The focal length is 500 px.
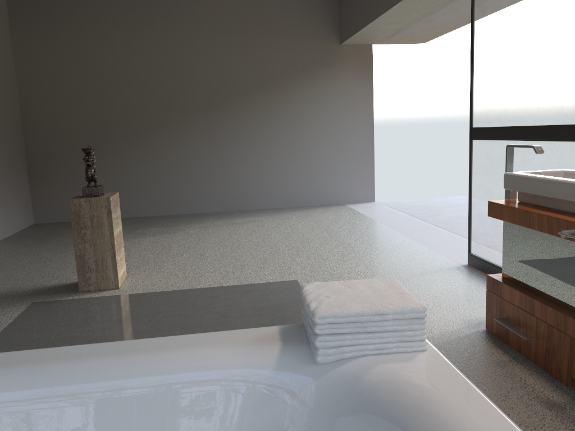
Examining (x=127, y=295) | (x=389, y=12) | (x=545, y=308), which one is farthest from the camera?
(x=389, y=12)

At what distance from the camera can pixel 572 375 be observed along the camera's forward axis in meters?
2.05

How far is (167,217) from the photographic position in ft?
22.9

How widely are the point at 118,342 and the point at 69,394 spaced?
0.69ft

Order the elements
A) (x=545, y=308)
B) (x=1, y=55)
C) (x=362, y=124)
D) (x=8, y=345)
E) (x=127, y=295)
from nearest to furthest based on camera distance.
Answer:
(x=545, y=308) < (x=8, y=345) < (x=127, y=295) < (x=1, y=55) < (x=362, y=124)

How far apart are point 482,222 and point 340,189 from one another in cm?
335

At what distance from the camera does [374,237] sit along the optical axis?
5137 millimetres

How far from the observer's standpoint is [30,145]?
6.78 metres

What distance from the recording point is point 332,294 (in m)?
1.46

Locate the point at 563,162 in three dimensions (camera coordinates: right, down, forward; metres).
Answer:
(2.65, -0.46, 4.78)

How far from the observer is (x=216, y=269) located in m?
4.18

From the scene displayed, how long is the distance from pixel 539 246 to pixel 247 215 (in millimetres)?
4889

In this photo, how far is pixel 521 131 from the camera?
3.18 metres

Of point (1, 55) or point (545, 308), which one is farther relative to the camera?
point (1, 55)

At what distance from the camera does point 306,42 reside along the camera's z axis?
23.3 ft

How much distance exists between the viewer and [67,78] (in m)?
6.72

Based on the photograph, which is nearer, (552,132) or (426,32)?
(552,132)

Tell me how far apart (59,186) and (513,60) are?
596 centimetres

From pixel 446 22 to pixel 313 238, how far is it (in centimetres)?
306

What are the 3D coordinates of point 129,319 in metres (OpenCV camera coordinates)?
(-0.98, 0.68, 3.10)

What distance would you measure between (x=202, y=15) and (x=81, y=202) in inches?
165

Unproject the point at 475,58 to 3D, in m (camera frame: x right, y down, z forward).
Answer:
(2.32, -1.88, 6.15)
